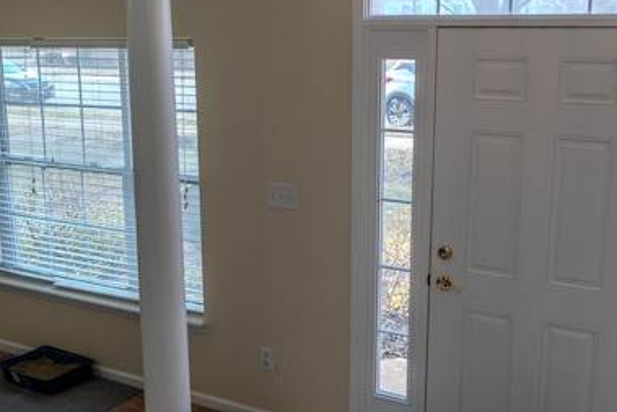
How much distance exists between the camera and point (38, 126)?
457cm

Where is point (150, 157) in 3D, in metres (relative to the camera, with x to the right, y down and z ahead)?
(-0.56, -0.17, 3.03)

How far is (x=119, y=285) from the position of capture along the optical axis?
4.48 meters

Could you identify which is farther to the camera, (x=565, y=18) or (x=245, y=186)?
(x=245, y=186)

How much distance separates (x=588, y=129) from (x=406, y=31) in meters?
0.79

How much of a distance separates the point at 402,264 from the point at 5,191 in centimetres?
244

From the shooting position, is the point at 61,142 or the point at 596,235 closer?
the point at 596,235

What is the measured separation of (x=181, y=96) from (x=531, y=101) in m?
1.63

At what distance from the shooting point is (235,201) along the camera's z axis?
3.93m

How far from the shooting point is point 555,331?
3.32m

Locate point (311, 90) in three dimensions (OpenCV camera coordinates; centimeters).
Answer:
(1, -49, 363)

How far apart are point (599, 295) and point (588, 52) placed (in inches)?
35.0

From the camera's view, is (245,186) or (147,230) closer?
(147,230)

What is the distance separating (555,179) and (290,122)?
1.15 meters

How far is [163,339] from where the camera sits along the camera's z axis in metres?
3.19

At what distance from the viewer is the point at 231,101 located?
3.84m

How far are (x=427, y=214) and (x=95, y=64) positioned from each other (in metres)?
1.86

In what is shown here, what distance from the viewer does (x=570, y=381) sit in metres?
3.31

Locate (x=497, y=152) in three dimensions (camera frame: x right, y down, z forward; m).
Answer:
(0.72, -0.20, 3.29)

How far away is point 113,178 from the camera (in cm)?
436

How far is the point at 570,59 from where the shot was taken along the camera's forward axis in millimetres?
3098
